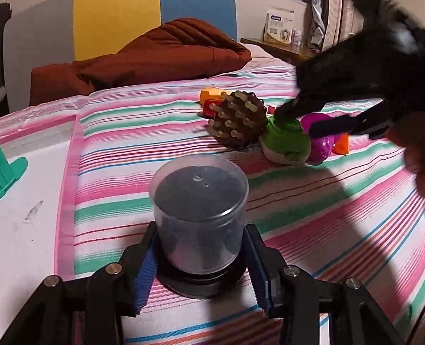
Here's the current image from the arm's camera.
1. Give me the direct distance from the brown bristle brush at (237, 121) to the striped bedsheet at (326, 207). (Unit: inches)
Best guess: 4.7 inches.
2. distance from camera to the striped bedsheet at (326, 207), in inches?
6.6 inches or so.
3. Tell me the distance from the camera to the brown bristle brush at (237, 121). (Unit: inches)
Roughly 8.3 inches from the viewpoint.
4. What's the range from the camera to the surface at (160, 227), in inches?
About 3.6 inches.
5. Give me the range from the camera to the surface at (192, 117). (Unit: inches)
I'd estimate 10.7 inches.
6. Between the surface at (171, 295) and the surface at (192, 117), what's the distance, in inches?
Best guess: 8.6 inches.
